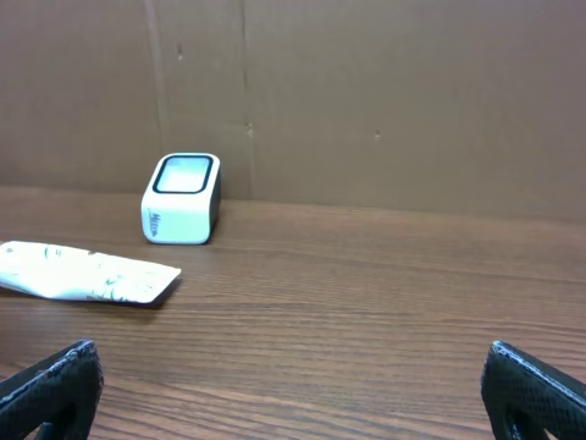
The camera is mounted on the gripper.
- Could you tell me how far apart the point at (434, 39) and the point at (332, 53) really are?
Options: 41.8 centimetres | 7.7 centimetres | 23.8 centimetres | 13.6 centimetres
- 13.6 centimetres
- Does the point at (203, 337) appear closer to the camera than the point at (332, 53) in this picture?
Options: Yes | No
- Yes
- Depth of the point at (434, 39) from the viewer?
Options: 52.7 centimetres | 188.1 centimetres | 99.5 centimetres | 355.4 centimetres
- 52.7 centimetres
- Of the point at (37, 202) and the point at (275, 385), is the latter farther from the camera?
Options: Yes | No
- No
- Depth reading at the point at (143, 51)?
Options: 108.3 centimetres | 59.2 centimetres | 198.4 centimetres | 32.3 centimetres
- 59.2 centimetres
